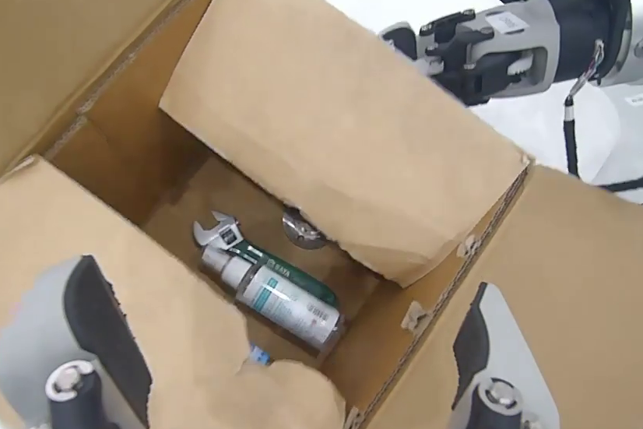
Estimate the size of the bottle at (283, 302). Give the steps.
True size ≈ 13.6 cm
Endpoints: (203, 252), (336, 335)
Apparent size = √((336 − 203)² + (335 − 252)²) = 157 px
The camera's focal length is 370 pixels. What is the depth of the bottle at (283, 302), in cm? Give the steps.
Distance = focal length × true size / apparent size = 370 × 13.6 / 157 = 32.1 cm
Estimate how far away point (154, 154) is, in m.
0.31
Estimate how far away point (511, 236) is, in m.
0.21
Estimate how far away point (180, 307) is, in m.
0.19
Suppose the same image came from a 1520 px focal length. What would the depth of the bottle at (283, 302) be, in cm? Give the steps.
Distance = focal length × true size / apparent size = 1520 × 13.6 / 157 = 131.7 cm
